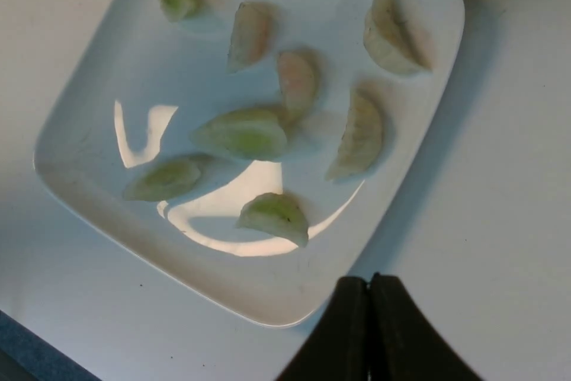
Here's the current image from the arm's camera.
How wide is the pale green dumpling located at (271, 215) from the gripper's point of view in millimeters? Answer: ~26 mm.
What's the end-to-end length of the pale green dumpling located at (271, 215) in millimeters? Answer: ~42 mm.
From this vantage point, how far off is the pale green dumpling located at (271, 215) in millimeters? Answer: ~320 mm.
